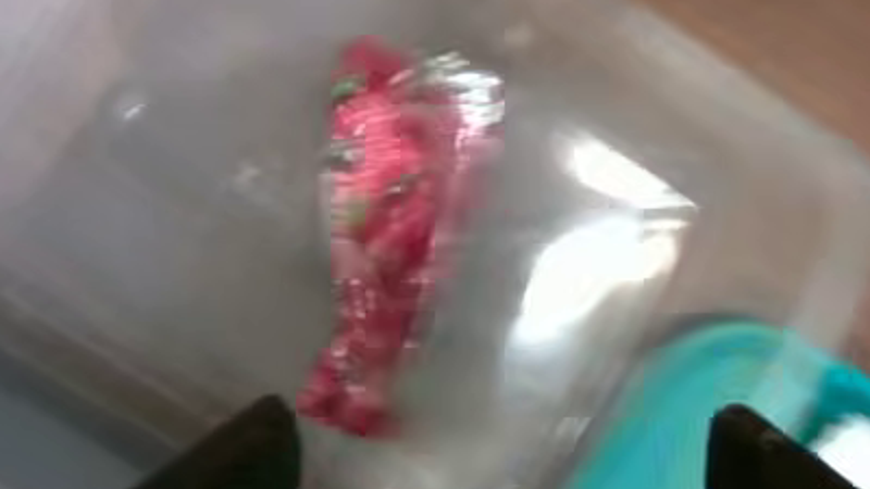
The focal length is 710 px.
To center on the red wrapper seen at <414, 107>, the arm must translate left.
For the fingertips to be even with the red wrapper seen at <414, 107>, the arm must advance 16.6 centimeters.
